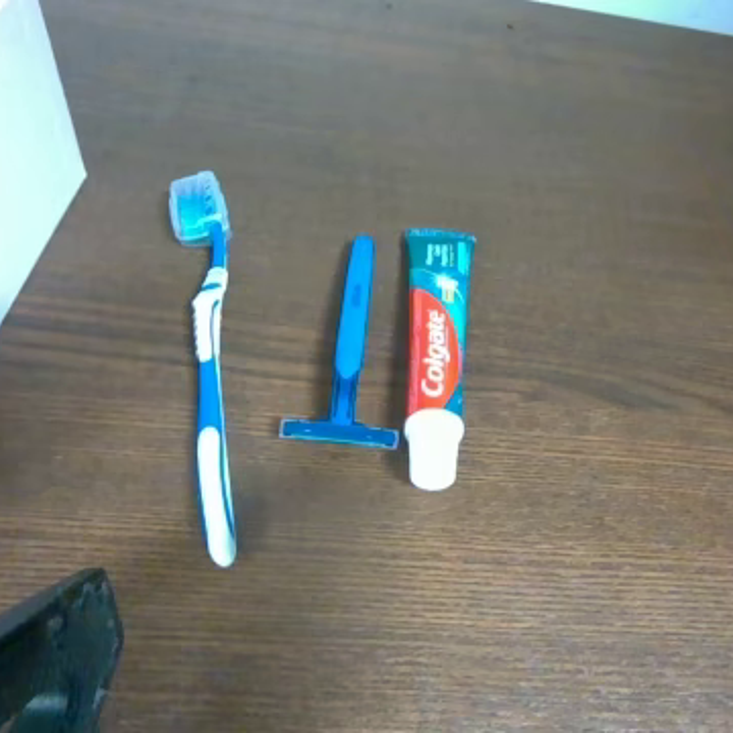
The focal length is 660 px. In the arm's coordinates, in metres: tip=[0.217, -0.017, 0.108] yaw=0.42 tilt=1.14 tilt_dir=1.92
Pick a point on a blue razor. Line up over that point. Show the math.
Blue razor: at (341, 428)
Spot straight below the gripper: below the image
Offset right in the image: about -0.018 m
Offset up in the image: about 0.110 m
Image right, in the arm's axes = (cos(yaw), sin(yaw)) = (cos(0.42), sin(0.42)) = (0.913, 0.408)
Image up, in the arm's axes = (-sin(yaw), cos(yaw)) = (-0.408, 0.913)
Move = offset right * image right + offset up * image up = -0.018 * (0.913, 0.408) + 0.110 * (-0.408, 0.913) = (-0.061, 0.093) m
Target = tip + move = (0.217, -0.017) + (-0.061, 0.093) = (0.156, 0.076) m
Distance to move = sqrt((-0.061)^2 + 0.093^2) = 0.111 m
Lined up already (within 0.02 m)? 0.111 >= 0.02, so no
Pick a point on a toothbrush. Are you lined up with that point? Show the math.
Toothbrush: at (200, 214)
Spot straight below the gripper: below the image
Offset right in the image: about -0.094 m
Offset up in the image: about 0.214 m
Image right, in the arm's axes = (cos(yaw), sin(yaw)) = (cos(0.42), sin(0.42)) = (0.913, 0.408)
Image up, in the arm's axes = (-sin(yaw), cos(yaw)) = (-0.408, 0.913)
Move = offset right * image right + offset up * image up = -0.094 * (0.913, 0.408) + 0.214 * (-0.408, 0.913) = (-0.173, 0.157) m
Target = tip + move = (0.217, -0.017) + (-0.173, 0.157) = (0.044, 0.140) m
Distance to move = sqrt((-0.173)^2 + 0.157^2) = 0.234 m
Lined up (within 0.02 m)? 0.234 >= 0.02, so no
